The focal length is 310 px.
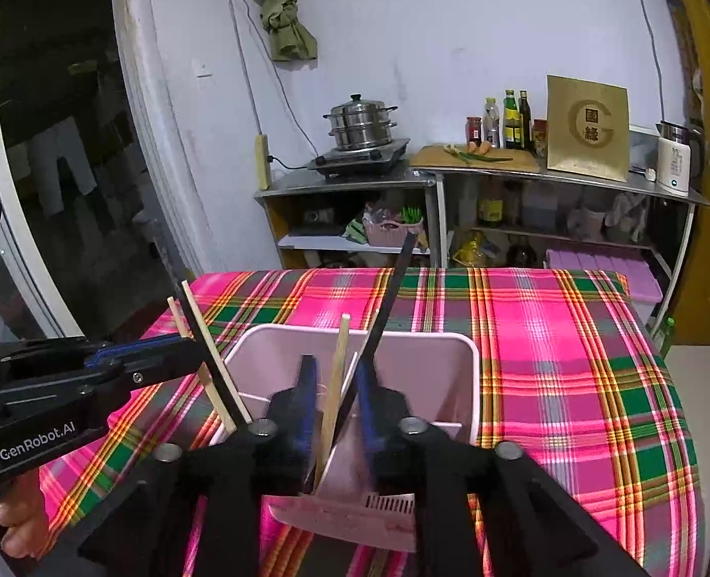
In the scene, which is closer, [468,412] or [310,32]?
[468,412]

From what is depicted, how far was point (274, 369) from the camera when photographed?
0.691 feet

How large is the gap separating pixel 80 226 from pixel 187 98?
2083mm

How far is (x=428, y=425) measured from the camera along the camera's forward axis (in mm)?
79

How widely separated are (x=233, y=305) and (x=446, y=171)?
30.32 inches

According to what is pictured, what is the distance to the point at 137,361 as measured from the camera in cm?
11.0

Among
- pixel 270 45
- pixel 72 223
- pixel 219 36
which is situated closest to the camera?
pixel 219 36

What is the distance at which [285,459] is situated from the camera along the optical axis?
6.8 centimetres

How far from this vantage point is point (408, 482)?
0.067 metres

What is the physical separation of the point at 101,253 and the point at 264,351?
298.8 cm

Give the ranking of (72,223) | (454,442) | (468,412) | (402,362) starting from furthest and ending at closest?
1. (72,223)
2. (402,362)
3. (468,412)
4. (454,442)

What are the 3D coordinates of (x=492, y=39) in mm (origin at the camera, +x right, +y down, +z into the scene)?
(601, -1033, 905)

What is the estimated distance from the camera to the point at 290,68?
1.286m

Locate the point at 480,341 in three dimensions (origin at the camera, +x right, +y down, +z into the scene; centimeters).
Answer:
(14.6, 6.1, 34.1)

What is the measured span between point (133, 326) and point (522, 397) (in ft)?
7.459

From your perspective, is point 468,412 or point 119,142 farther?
point 119,142

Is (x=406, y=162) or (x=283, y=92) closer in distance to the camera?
(x=406, y=162)

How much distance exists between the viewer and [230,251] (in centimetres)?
117.0

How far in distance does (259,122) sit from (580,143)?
1219 mm

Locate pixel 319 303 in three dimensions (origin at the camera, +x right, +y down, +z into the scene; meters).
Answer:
(-0.051, 0.022, 0.456)

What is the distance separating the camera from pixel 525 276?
424mm

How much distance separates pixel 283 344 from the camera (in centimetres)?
20.5

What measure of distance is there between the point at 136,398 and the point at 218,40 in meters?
1.280
